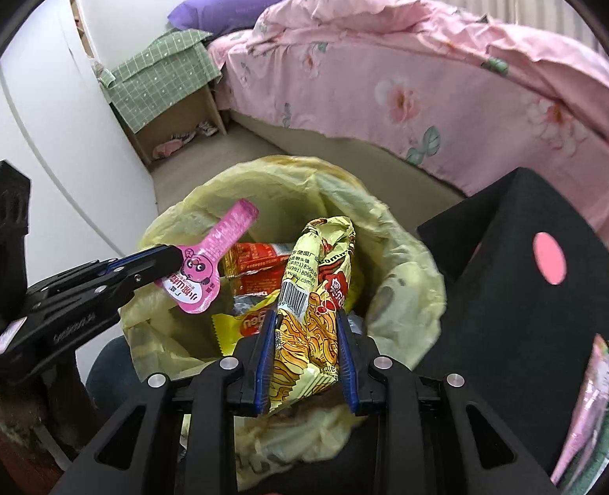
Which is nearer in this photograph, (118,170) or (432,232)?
(432,232)

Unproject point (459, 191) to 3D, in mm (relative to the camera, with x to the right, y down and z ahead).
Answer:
(312, -117, 412)

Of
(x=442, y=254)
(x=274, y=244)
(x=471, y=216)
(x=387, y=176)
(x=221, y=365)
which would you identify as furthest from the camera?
(x=387, y=176)

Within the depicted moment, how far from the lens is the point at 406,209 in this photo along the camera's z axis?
1.938 feet

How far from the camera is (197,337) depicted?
18.5 centimetres

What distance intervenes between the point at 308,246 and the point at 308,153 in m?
0.807

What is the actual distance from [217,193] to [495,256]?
210mm

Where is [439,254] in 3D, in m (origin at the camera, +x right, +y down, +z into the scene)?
(0.216, 0.009, 0.347)

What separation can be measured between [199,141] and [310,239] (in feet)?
5.538

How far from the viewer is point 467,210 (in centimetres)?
27.2

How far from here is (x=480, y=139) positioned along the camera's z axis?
302mm

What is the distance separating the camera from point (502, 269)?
0.110m

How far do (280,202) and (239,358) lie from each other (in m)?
0.144

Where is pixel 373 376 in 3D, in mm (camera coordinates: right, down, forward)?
(23, 43, 71)

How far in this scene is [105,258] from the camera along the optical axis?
1.321 feet

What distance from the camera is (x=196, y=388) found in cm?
6.1

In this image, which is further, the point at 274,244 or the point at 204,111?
the point at 204,111

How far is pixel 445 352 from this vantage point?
9.2 centimetres

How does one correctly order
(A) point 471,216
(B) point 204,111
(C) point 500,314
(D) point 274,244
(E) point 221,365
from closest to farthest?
(E) point 221,365
(C) point 500,314
(D) point 274,244
(A) point 471,216
(B) point 204,111

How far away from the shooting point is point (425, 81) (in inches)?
12.69

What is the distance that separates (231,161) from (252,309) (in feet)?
3.916

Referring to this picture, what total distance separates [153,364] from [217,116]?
5.271ft

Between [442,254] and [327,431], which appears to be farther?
[442,254]
